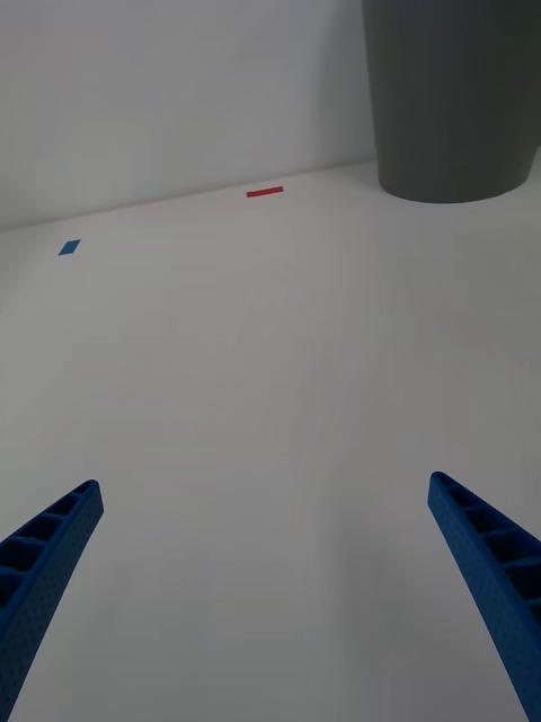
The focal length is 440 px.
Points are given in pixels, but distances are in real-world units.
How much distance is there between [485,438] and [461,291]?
0.145 meters

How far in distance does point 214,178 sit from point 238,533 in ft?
1.667

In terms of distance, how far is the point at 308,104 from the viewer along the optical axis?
547 millimetres

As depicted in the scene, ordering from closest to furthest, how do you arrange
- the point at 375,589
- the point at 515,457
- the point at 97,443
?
the point at 375,589 → the point at 515,457 → the point at 97,443

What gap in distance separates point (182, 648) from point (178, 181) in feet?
1.832

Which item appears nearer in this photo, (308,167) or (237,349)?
(237,349)

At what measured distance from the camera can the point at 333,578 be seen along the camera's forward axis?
0.628ft

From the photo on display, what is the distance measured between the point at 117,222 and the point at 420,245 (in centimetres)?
38.2

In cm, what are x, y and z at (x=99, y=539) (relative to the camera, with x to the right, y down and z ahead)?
(-8.7, 9.1, 22.6)

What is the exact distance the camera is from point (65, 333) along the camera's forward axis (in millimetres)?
388

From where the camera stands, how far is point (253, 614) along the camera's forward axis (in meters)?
0.186

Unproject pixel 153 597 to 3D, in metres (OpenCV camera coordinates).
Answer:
(-0.052, 0.105, 0.198)

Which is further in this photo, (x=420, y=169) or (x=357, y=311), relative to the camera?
(x=420, y=169)

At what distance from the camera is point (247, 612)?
0.612 ft

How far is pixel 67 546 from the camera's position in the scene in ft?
0.384

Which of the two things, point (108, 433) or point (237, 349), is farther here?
point (237, 349)

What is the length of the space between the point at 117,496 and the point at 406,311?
0.766 feet

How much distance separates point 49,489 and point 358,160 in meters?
0.549

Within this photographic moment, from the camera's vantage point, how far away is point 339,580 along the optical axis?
0.190m

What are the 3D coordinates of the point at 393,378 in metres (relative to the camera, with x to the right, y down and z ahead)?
(0.079, 0.009, 0.278)

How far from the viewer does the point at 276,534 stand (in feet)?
0.696

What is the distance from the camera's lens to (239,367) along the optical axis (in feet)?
1.029

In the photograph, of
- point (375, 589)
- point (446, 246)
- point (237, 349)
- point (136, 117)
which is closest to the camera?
point (375, 589)
